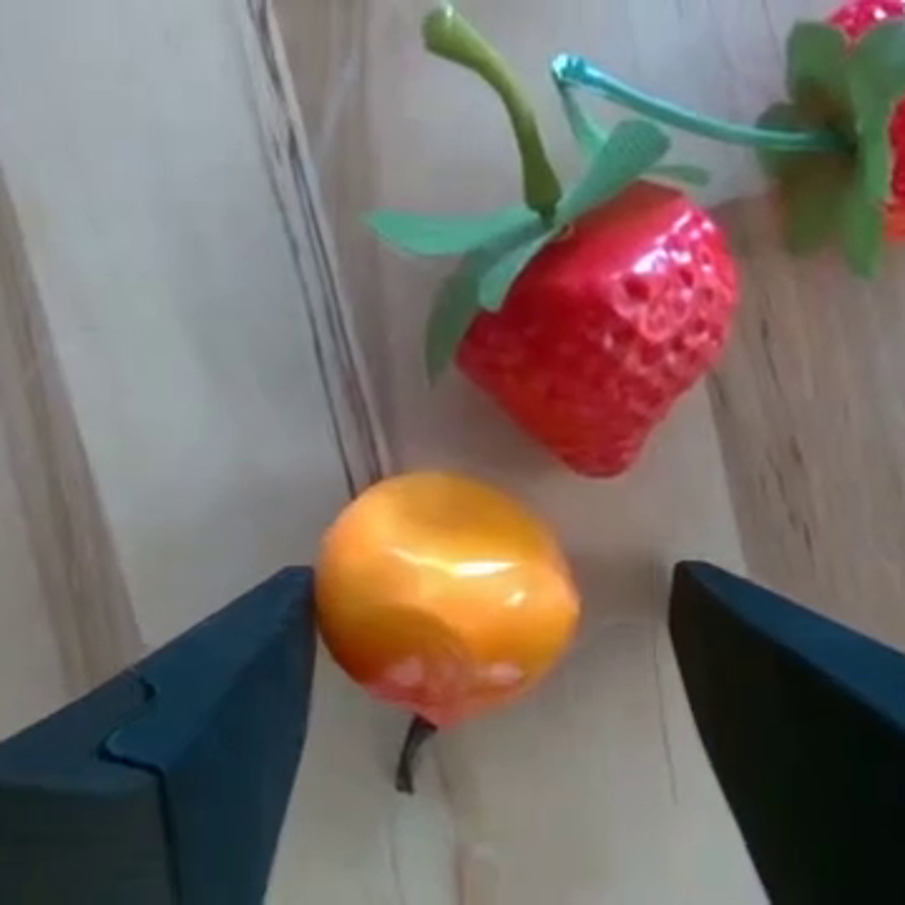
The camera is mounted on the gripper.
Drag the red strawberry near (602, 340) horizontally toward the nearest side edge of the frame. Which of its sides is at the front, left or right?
right
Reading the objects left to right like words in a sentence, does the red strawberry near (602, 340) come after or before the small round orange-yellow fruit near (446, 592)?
after
